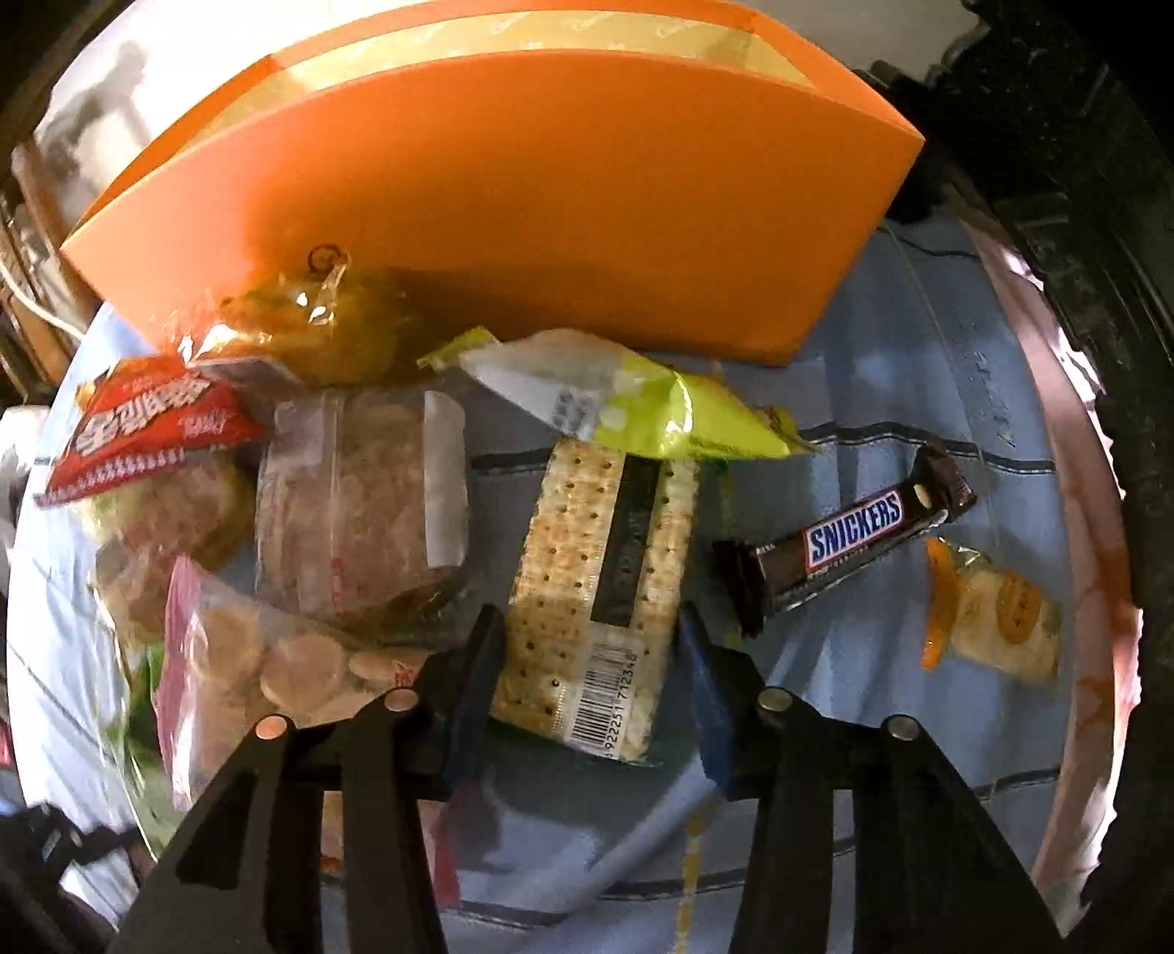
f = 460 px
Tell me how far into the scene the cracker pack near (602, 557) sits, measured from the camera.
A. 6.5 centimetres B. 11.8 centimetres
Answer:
B
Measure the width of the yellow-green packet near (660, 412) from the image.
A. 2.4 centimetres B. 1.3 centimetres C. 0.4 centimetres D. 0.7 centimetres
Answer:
A
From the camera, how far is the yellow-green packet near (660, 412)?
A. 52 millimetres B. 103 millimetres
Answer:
B
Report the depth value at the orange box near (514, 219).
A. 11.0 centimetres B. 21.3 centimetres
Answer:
A
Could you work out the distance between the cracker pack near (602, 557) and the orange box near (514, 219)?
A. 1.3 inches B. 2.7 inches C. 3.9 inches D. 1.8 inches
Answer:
C
